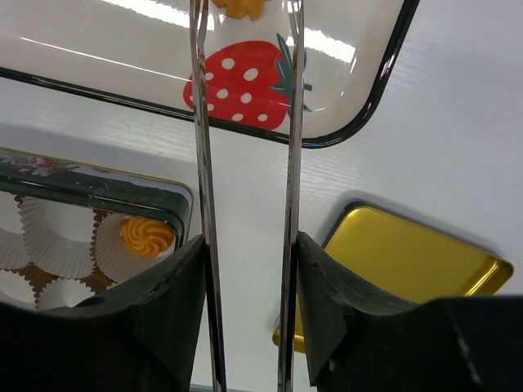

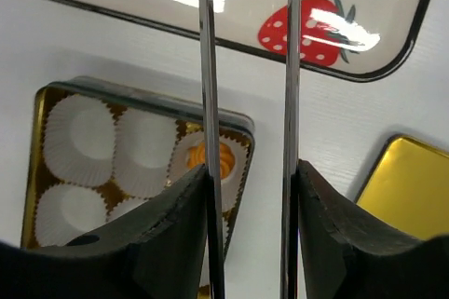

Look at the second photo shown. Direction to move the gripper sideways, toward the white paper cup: left.
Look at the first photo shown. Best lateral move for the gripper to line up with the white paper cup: left.
